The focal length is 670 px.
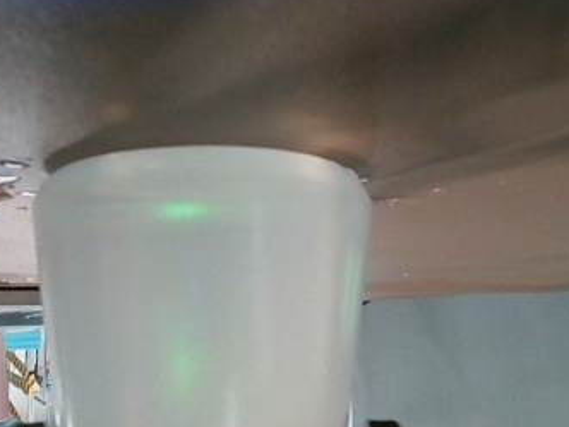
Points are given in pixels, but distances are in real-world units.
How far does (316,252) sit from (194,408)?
34 mm

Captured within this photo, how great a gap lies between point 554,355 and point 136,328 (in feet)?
5.326

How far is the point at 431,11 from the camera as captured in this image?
0.223ft

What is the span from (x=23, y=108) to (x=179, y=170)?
0.028 metres

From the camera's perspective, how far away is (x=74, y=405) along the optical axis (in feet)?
0.407

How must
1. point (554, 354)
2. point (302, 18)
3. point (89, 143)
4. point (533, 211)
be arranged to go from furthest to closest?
point (554, 354) → point (533, 211) → point (89, 143) → point (302, 18)

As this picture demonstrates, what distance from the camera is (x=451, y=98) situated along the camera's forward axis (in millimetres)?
96

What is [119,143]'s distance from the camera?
4.41 inches

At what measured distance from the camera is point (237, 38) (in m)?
0.073

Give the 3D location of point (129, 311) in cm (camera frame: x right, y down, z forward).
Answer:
(-2.7, 1.7, 11.5)

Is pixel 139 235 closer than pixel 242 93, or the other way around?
pixel 242 93

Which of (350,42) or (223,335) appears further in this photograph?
(223,335)

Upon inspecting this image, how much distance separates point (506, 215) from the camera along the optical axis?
21.1 cm

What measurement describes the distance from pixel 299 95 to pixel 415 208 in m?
0.108

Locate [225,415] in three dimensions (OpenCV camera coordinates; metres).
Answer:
(-0.010, 0.035, 0.115)

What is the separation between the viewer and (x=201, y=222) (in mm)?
112

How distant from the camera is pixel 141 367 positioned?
11.5cm

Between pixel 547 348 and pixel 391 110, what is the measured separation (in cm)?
163.9

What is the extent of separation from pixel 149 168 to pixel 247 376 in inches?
1.55

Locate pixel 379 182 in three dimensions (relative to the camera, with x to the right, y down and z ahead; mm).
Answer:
(21, -7, 152)

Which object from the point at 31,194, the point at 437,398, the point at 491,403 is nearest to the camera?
the point at 31,194

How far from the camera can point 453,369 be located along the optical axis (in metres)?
1.848

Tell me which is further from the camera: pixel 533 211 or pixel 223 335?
pixel 533 211
